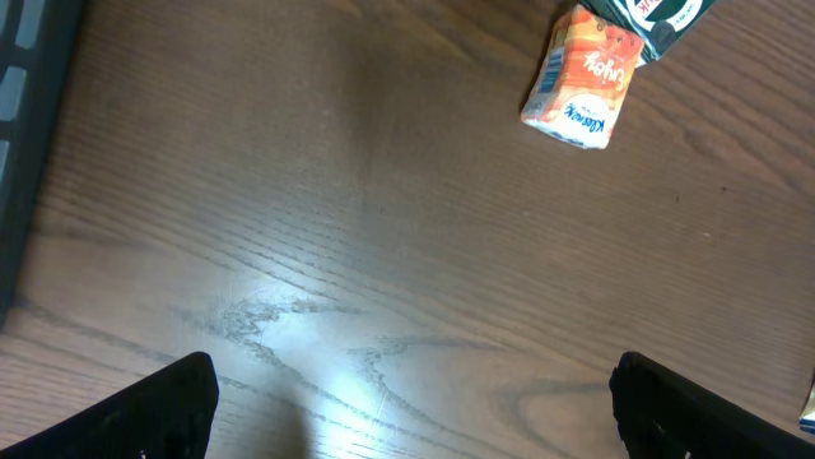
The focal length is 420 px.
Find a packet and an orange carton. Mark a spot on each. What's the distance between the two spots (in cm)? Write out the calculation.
Packet: pixel (660, 19), depth ~ 25.4 cm
Orange carton: pixel (573, 107), depth ~ 25.1 cm
Difference in the image plane ~ 7.9 cm
Depth difference = 25.4 - 25.1 = 0.3 cm
Straight-line distance = sqrt(difference in the image plane**2 + depth difference**2) = sqrt(7.9**2 + 0.3**2) = 7.9 cm
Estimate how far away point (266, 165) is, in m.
0.26
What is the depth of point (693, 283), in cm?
32.1
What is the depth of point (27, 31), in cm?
19.7
